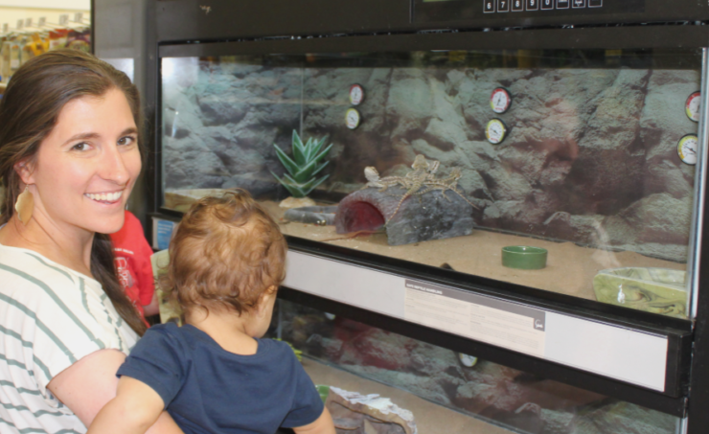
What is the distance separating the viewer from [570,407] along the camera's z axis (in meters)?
1.39

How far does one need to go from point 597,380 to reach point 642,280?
168 mm

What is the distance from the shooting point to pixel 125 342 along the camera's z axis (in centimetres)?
113

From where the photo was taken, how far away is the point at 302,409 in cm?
128

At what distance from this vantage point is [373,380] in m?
1.78

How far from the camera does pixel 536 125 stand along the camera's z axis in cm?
135

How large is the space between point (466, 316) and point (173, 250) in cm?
51

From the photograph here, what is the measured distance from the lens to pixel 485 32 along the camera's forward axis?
1204 millimetres

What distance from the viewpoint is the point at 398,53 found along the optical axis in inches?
58.7

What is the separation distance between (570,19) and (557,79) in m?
0.19

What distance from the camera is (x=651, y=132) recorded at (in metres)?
1.18

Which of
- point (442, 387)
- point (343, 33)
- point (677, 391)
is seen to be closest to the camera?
point (677, 391)

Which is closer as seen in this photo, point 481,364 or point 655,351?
point 655,351

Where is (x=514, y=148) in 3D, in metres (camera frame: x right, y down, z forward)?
(0.30, -0.13, 1.40)

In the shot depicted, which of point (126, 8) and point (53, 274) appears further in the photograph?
point (126, 8)

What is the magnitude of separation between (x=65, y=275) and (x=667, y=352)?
0.89 metres

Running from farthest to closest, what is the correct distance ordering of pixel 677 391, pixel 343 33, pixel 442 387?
pixel 442 387, pixel 343 33, pixel 677 391

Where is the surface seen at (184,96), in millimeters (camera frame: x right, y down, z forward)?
(-446, -316, 1889)

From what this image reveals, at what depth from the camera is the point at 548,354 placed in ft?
3.80

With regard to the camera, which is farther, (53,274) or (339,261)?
(339,261)

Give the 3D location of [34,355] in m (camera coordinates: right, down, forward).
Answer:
(-0.47, 0.20, 1.04)

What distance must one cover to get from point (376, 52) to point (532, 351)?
0.63m

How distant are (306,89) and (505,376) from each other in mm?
840
